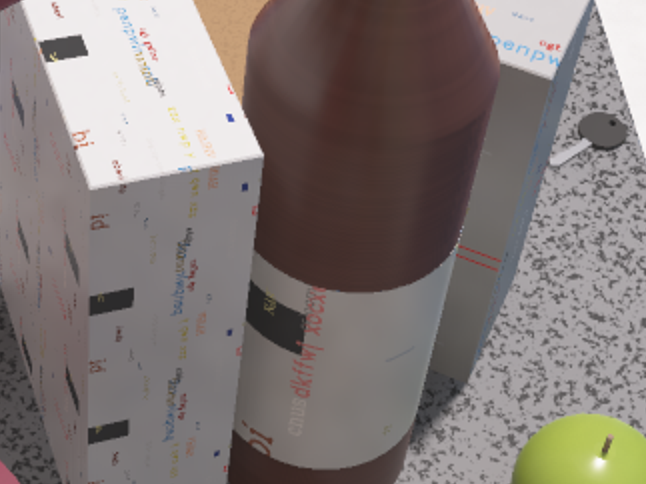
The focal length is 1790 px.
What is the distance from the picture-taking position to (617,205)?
911 millimetres

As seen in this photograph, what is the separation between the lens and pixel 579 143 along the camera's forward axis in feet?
3.074

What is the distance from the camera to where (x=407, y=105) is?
59.1 cm

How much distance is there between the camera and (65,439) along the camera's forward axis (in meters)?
0.733

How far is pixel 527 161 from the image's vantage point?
2.344ft

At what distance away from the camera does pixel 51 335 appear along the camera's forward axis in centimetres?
71.2

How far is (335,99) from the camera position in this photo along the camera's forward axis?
591 millimetres

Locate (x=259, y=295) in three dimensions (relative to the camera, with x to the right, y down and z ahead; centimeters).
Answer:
(-2.4, 2.0, 67.5)

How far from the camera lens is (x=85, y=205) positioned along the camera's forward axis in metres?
0.584

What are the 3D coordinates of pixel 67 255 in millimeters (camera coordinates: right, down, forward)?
(-92, 5, 637)

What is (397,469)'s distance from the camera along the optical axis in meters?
0.776
